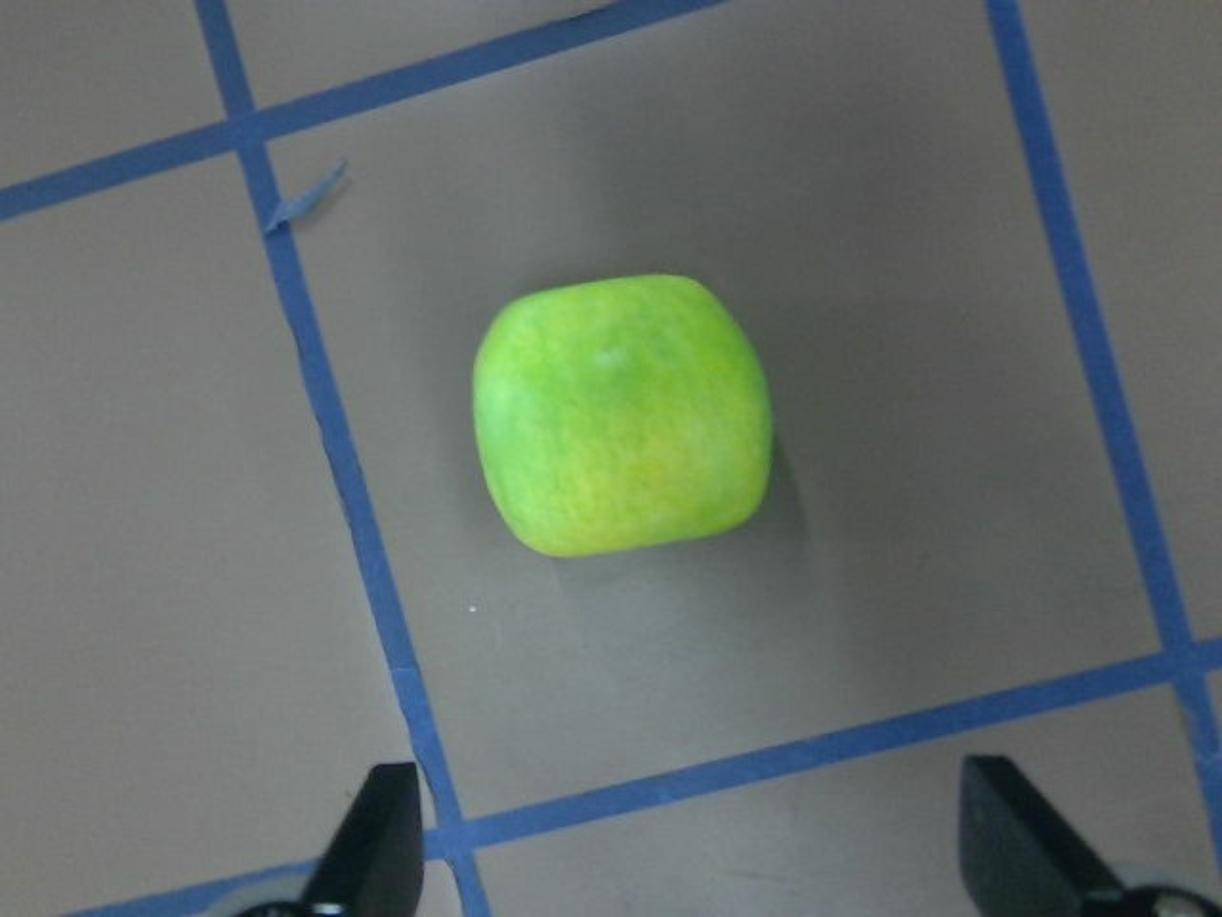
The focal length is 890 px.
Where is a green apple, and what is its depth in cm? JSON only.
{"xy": [621, 390], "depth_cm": 22.9}
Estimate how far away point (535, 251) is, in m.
0.27
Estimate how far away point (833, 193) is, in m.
0.27
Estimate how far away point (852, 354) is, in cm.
26.7
